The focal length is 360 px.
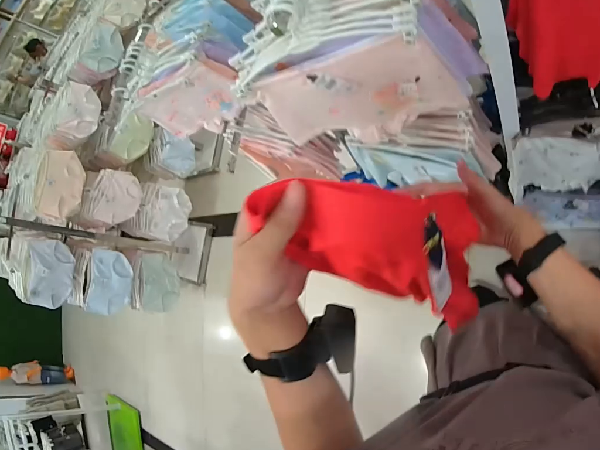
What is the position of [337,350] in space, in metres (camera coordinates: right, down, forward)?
(0.034, 0.122, 0.336)

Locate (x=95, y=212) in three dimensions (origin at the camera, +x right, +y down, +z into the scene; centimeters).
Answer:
(-104.2, -9.1, 161.3)

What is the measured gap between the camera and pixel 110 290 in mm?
1613

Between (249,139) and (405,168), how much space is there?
0.406 meters

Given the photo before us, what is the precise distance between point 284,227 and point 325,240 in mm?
29

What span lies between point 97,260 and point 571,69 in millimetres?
1870

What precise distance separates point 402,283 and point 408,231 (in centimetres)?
4.4

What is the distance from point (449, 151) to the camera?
656 millimetres

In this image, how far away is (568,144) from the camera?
0.527 m

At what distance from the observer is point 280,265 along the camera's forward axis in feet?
0.852

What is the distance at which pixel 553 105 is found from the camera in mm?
537

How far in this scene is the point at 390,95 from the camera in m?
0.504

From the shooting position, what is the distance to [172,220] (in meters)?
1.919

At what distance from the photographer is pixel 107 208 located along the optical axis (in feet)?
5.352

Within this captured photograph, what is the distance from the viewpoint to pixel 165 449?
2301mm

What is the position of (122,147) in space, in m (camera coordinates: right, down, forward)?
(-0.939, -0.419, 1.698)
